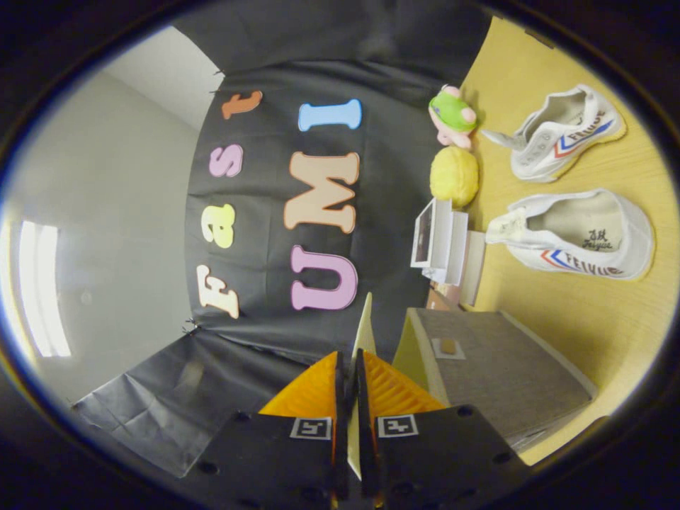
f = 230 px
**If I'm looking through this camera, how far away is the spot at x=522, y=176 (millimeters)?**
It's roughly 232 millimeters from the lens.

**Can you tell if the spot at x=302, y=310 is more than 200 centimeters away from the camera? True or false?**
False

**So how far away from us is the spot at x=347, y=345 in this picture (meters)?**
About 1.041 meters.

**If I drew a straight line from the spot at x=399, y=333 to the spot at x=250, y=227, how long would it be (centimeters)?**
Looks like 89.1 centimeters.

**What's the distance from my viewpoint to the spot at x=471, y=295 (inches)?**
Somewhere near 17.0 inches.

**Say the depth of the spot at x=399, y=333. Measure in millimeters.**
Close to 988 millimeters.

